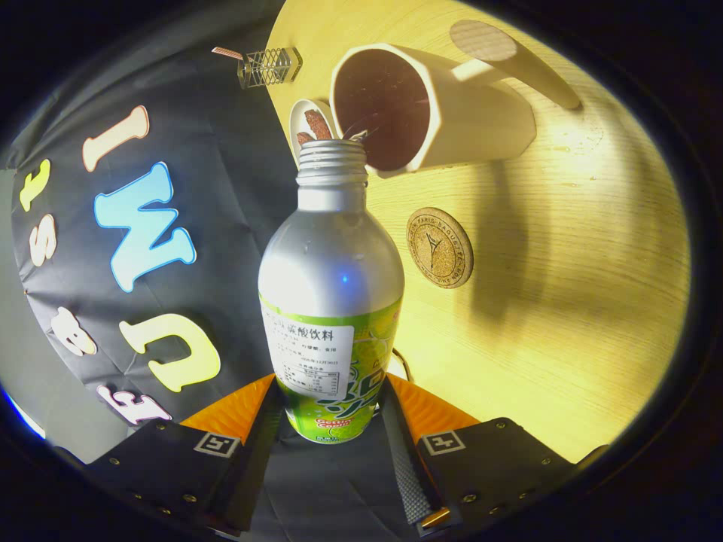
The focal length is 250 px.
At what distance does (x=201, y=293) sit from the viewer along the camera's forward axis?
0.554 meters

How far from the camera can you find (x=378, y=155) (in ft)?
0.370

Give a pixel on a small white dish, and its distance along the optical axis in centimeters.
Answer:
[310, 124], 33.5 centimeters

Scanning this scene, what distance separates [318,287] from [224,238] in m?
0.592

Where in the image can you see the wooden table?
[565, 302]

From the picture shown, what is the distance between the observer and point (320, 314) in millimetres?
78

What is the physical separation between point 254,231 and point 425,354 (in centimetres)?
51.1

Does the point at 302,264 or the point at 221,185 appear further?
the point at 221,185

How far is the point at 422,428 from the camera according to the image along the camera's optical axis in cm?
8.0

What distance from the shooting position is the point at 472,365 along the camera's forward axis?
301mm

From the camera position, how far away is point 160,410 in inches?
20.92

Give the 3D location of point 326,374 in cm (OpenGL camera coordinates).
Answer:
(-1.3, -4.7, -9.0)

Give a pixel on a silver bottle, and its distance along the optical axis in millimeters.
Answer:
[330,278], 77 millimeters

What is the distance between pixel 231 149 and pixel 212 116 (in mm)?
157

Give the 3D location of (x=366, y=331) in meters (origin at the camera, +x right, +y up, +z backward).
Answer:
(0.002, -0.025, -0.086)

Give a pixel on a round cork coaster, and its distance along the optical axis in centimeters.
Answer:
(440, 248), 27.0 centimeters

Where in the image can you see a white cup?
[431, 110]

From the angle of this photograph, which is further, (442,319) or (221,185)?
(221,185)

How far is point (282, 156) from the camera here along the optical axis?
0.568m

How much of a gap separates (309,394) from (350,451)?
0.875 m

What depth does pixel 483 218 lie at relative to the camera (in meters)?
0.201
